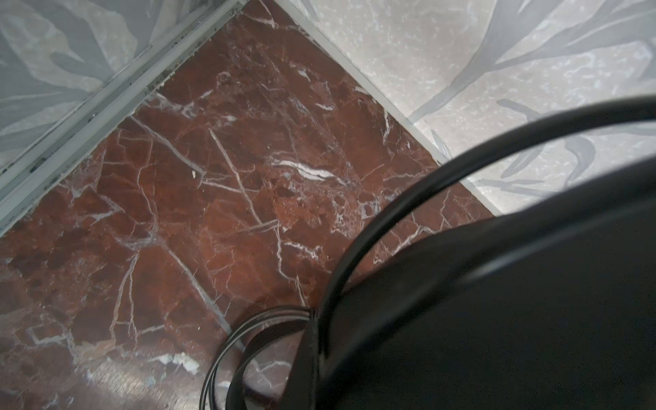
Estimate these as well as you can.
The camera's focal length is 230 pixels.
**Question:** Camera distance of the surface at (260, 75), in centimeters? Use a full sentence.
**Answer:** Seen from the camera, the surface at (260, 75) lies at a depth of 35.6 cm.

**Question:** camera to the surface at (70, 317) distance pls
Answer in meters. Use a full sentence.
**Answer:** In this image, the depth of the surface at (70, 317) is roughly 0.245 m.

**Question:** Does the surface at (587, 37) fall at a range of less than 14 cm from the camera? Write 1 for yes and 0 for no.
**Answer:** 0

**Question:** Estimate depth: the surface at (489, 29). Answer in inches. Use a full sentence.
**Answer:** The surface at (489, 29) lies at roughly 11.8 in from the camera.

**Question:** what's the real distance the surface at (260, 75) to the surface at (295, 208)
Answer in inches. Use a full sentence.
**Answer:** Measured point to point, the surface at (260, 75) and the surface at (295, 208) are 7.9 in apart.

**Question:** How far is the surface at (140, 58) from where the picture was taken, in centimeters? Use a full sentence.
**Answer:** The surface at (140, 58) sits 33.7 cm from the camera.

